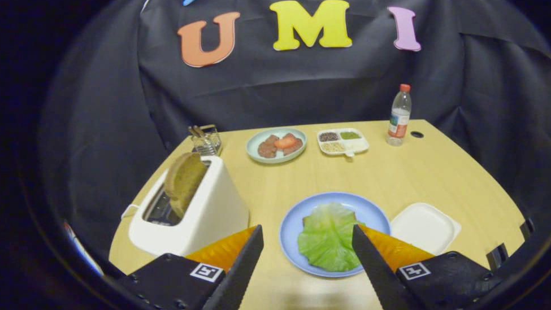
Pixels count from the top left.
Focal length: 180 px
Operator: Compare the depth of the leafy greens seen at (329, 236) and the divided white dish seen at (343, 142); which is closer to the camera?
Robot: leafy greens
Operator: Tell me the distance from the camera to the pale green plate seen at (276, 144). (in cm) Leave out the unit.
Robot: 58.8
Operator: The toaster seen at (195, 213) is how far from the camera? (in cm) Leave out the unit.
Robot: 19.8
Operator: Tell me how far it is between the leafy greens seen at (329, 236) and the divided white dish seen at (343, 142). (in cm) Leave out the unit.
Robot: 38.4
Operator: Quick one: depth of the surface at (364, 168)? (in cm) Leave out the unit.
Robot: 46.5
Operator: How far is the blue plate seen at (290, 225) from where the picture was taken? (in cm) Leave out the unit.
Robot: 33.0
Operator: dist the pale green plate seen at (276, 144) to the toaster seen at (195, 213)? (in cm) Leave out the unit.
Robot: 42.2
